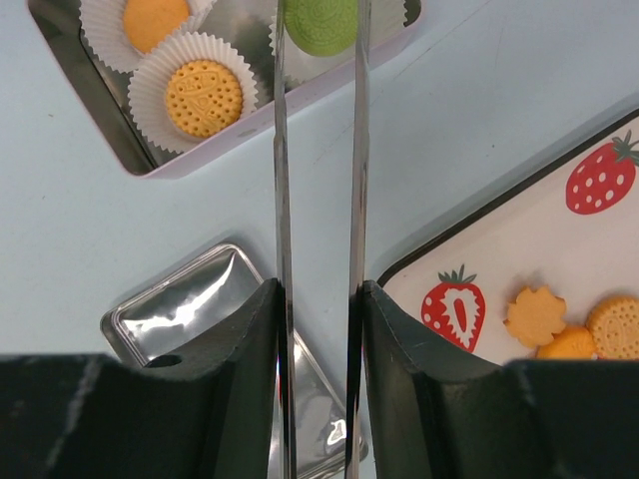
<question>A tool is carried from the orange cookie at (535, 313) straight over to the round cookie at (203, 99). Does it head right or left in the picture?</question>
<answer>left</answer>
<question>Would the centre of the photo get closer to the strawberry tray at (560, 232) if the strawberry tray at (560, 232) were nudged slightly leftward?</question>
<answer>yes</answer>
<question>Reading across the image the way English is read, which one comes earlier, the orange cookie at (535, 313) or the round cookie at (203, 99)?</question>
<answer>the round cookie</answer>
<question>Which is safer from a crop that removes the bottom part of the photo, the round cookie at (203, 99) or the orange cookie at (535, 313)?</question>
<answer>the round cookie</answer>
